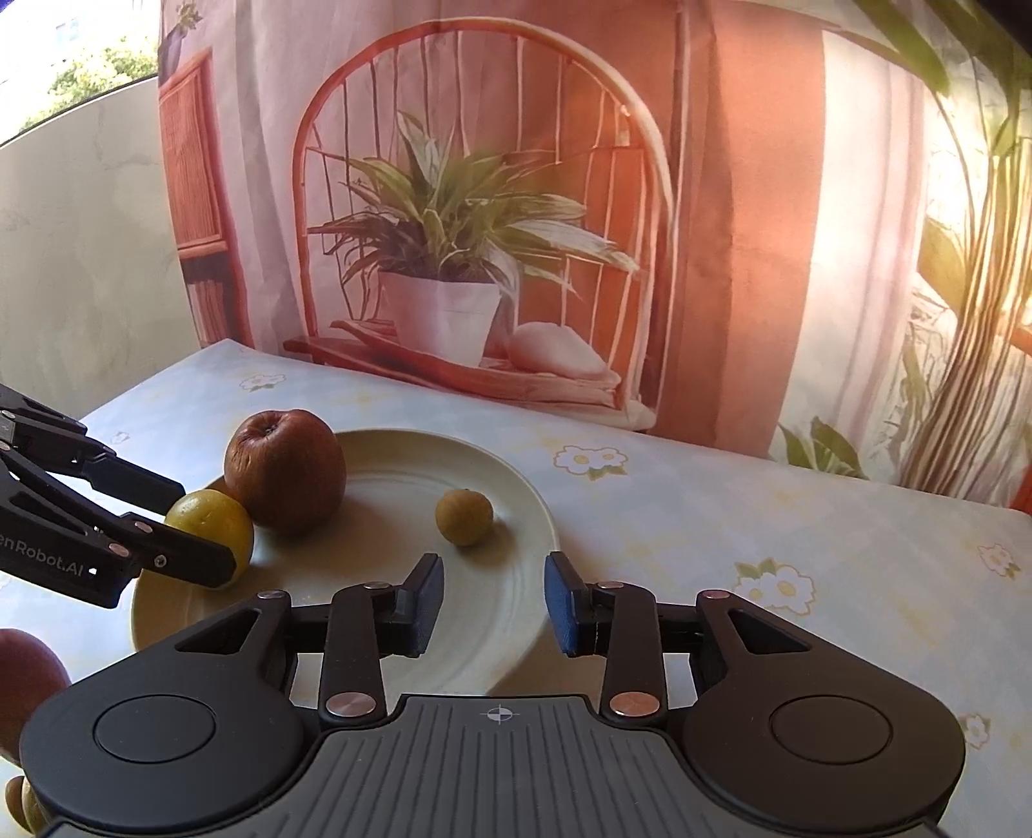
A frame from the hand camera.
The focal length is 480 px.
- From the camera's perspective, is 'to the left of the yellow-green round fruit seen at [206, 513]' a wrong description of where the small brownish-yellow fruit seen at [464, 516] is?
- Yes
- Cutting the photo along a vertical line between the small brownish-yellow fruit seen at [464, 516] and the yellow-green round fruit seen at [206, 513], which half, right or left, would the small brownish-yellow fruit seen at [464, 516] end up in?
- Right
